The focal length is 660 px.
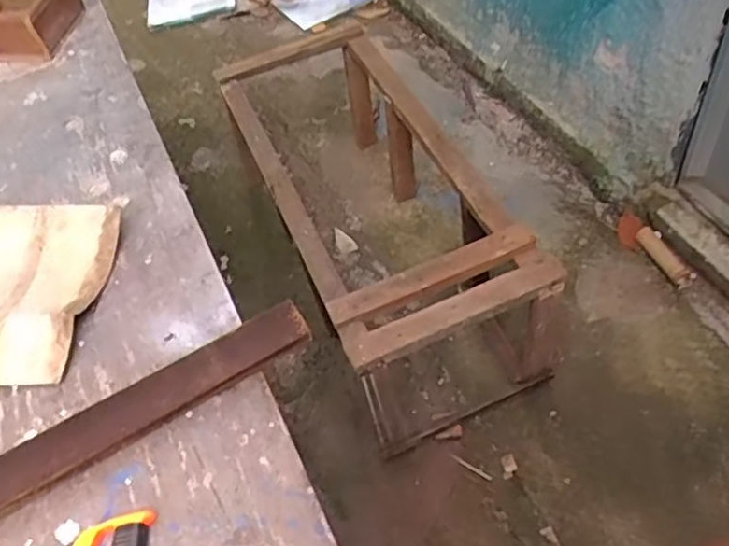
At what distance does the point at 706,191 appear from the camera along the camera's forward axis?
5.625 feet

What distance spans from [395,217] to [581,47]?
2.343ft

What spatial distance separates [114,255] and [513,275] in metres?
0.725

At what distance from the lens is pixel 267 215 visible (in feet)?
6.353

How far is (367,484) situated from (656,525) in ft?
1.996

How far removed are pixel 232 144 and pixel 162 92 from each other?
19.99 inches

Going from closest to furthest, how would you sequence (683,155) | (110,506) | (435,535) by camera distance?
(110,506) < (435,535) < (683,155)

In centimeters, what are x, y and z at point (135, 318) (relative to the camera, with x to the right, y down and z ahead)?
(-33.7, 6.8, 97.2)

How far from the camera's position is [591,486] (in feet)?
4.710

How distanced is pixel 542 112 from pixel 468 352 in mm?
889

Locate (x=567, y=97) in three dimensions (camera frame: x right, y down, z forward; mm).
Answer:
(618, -534, 1992)

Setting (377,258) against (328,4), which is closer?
(377,258)

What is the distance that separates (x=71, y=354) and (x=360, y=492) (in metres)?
0.746

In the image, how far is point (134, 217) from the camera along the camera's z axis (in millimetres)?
1111

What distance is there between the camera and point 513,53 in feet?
6.986

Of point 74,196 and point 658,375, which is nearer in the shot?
point 74,196

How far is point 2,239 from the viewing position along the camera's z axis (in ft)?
3.519

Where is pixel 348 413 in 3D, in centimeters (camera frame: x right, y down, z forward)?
(-4.2, 35.6, 166.7)

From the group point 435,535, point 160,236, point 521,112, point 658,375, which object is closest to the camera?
point 160,236

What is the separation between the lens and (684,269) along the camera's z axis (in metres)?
1.725

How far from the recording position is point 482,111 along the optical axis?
2214 mm

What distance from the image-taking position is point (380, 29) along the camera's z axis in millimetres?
2592
